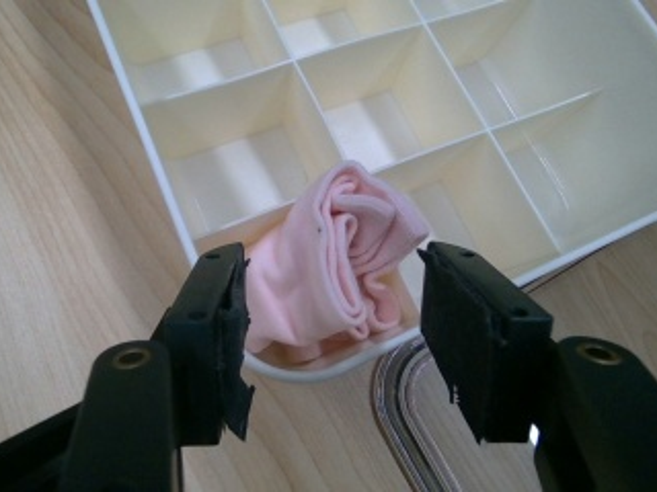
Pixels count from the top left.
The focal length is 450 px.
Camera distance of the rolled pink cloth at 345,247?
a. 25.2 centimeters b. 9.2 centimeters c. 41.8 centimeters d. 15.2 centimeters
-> d. 15.2 centimeters
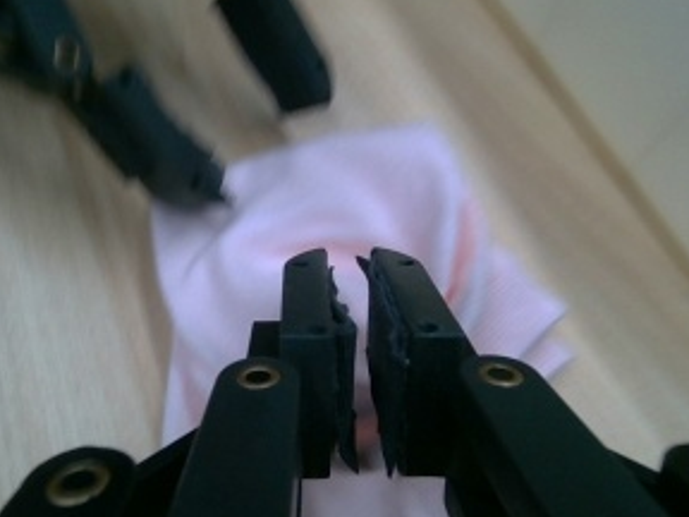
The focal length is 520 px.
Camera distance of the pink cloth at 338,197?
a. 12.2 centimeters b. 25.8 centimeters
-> a. 12.2 centimeters
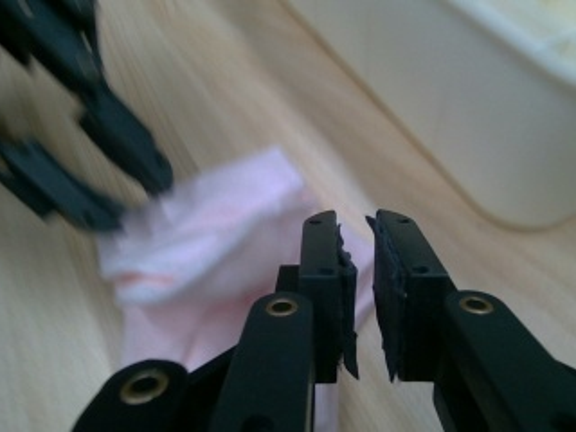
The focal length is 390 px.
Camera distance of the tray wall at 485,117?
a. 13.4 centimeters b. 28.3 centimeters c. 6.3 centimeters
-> a. 13.4 centimeters
